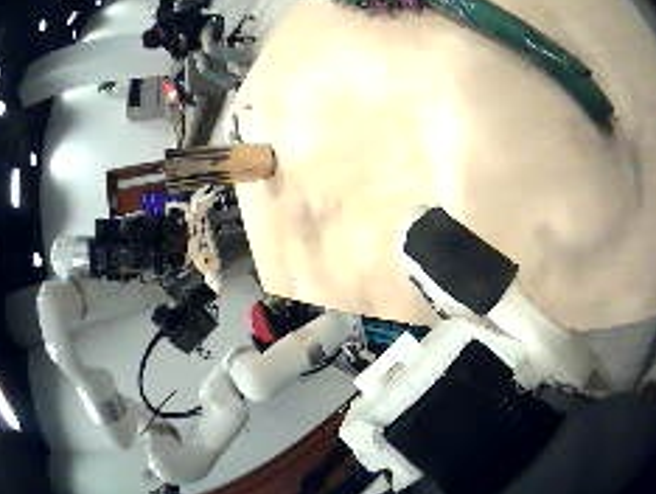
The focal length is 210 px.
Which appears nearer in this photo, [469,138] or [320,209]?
[469,138]

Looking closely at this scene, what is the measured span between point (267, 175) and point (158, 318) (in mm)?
463

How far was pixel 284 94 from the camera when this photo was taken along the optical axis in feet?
1.54

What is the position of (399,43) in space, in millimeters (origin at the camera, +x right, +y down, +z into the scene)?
(111, -315, 234)

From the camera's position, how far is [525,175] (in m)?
0.18

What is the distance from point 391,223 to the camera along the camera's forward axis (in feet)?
1.18

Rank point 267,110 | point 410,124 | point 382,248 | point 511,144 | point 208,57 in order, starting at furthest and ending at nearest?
1. point 208,57
2. point 267,110
3. point 382,248
4. point 410,124
5. point 511,144

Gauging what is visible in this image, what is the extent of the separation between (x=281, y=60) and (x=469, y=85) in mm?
491

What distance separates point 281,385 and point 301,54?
2.595ft

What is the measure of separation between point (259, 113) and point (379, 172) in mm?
485

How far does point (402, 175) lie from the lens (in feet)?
1.04

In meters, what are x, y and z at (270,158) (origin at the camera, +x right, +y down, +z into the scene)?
(-0.164, -0.245, 0.561)

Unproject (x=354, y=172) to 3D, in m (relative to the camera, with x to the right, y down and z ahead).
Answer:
(0.049, -0.138, 0.383)

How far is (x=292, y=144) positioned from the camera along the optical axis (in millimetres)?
497

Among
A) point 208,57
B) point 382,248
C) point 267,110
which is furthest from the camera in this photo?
point 208,57

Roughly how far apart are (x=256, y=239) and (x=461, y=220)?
72.8 cm

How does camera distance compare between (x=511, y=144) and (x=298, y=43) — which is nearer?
(x=511, y=144)

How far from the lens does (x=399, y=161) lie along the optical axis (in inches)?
12.27

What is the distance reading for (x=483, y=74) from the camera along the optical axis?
7.01 inches

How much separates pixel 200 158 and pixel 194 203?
8.55 inches

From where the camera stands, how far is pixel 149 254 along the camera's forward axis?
0.858ft

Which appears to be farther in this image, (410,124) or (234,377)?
(234,377)

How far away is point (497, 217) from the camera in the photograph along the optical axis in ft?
0.74
